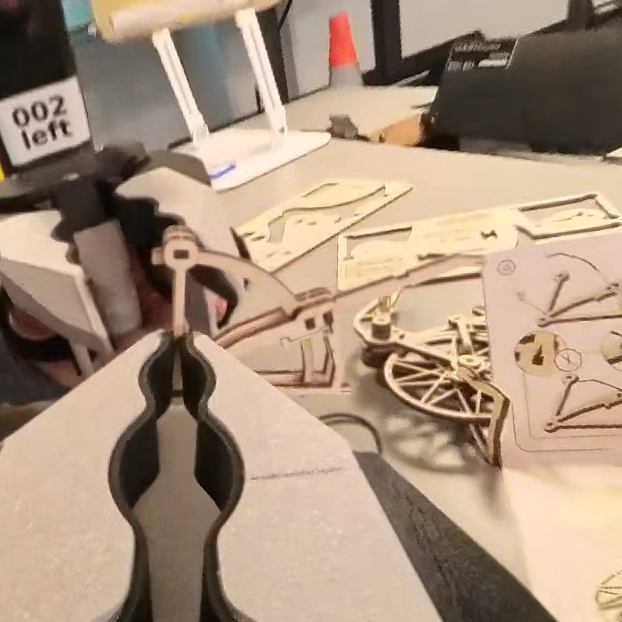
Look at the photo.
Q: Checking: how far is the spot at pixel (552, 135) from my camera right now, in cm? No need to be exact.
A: 64 cm
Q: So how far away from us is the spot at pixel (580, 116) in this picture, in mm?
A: 623 mm
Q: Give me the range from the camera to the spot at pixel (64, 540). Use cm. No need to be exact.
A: 7 cm
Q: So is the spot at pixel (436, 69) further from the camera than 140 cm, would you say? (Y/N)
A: Y
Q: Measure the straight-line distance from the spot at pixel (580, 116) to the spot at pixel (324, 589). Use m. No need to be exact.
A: 0.62 m
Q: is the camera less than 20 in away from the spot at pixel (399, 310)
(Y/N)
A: Y
